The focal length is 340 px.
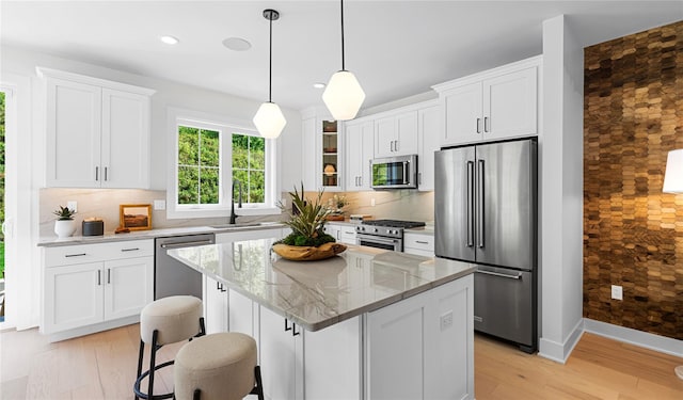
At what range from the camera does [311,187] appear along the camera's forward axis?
5125 millimetres

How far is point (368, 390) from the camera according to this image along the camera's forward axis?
136 cm

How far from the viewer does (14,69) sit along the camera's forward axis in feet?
10.3

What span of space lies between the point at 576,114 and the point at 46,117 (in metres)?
4.69

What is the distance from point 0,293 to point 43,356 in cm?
112

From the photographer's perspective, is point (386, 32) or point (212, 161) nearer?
point (386, 32)

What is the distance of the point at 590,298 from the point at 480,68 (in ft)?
8.09

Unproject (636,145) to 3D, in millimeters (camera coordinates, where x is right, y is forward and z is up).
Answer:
(2457, 2828, 453)

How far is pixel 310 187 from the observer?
514 centimetres

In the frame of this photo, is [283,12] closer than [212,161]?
Yes

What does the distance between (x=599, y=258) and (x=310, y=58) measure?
326 cm

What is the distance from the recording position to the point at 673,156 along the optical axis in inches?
92.7

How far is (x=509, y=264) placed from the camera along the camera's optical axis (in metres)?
2.84

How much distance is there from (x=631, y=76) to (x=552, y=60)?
841 millimetres

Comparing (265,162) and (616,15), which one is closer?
(616,15)

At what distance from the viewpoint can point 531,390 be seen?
7.30 ft

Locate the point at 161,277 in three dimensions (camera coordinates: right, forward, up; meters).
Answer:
(-1.81, 3.42, -0.78)

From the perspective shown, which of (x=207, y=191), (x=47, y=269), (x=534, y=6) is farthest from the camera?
(x=207, y=191)

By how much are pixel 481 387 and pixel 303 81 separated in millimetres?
3430

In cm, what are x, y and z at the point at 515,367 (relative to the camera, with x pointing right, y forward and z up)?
(130, 254, -125)

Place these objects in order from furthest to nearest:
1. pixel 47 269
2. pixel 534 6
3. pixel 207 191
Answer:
pixel 207 191 → pixel 47 269 → pixel 534 6

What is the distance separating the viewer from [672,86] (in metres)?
2.66

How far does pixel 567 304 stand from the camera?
2723mm
